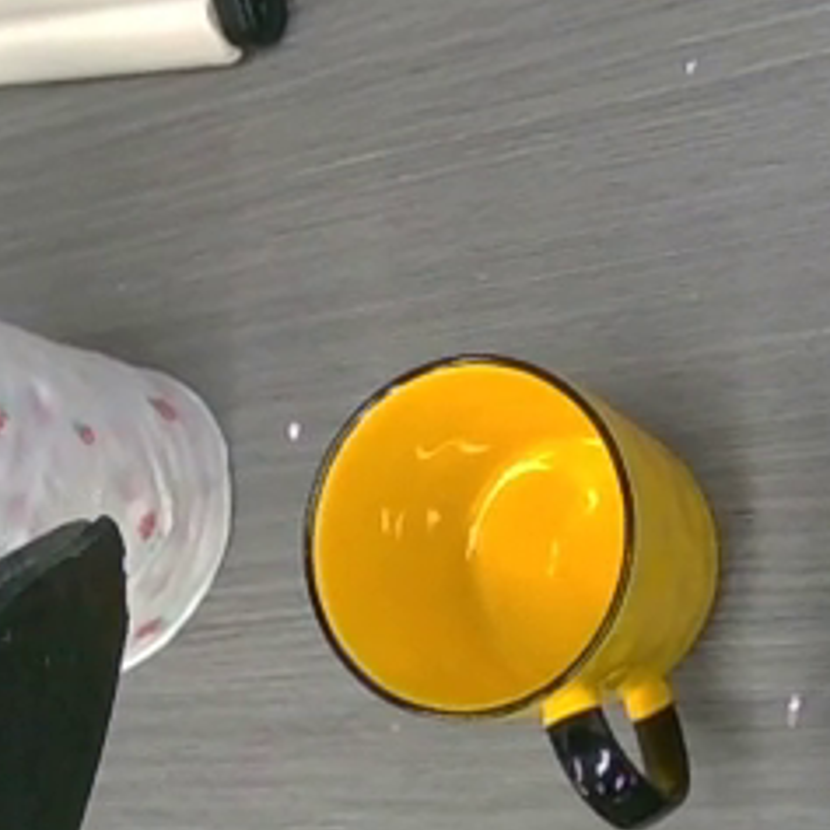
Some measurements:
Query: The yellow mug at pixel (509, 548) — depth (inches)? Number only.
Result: 15.8
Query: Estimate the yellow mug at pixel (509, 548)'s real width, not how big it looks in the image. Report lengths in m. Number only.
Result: 0.104
